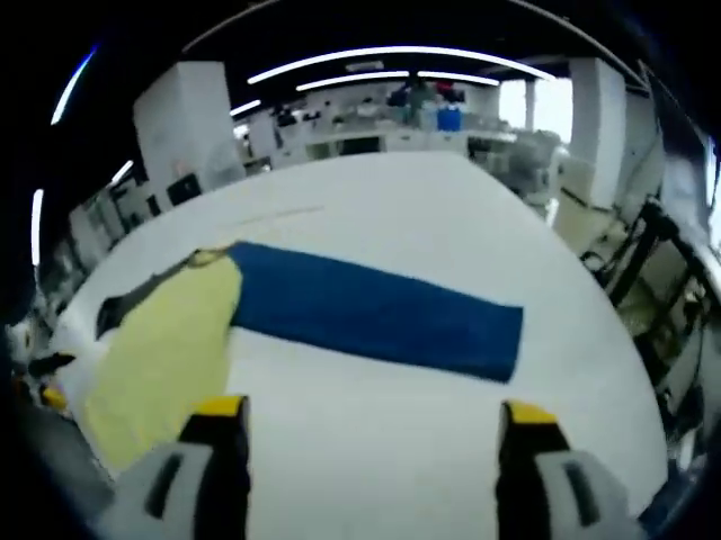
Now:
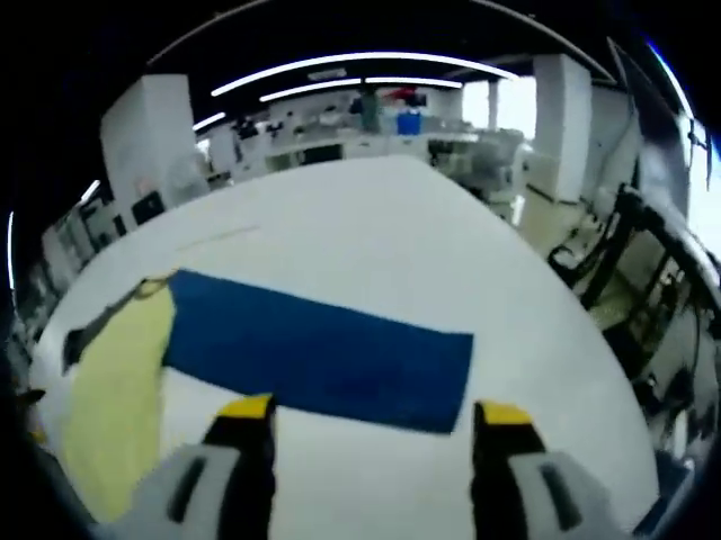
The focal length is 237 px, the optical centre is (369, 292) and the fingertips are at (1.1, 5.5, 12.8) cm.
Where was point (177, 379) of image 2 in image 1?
[247, 337]
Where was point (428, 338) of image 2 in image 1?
[483, 308]
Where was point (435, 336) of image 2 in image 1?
[489, 307]
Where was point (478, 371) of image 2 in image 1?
[525, 344]
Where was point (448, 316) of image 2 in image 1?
[500, 293]
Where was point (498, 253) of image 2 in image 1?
[539, 246]
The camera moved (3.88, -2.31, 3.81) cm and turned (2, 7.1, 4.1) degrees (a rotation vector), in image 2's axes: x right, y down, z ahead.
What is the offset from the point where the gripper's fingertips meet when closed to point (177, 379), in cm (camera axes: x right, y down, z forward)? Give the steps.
In image 1: (247, 337)
Lens distortion: too large to triangulate
Depth by eye: about 17.1 cm
Right of the camera: about -19.7 cm
Down from the camera: about 9.0 cm
From the fingertips = (right, down, depth) - fingertips = (-19.7, 9.0, 17.1) - (1.1, 5.5, 12.8) = (-20.8, 3.5, 4.3) cm
Between the fingers? no
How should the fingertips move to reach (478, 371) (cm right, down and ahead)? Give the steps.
In image 1: (525, 344)
Lens distortion: too large to triangulate
Depth by eye: about 16.6 cm
Right of the camera: about 8.6 cm
Down from the camera: about 6.3 cm
From the fingertips = (right, down, depth) - fingertips = (8.6, 6.3, 16.6) - (1.1, 5.5, 12.8) = (7.5, 0.8, 3.8) cm
Between the fingers? no
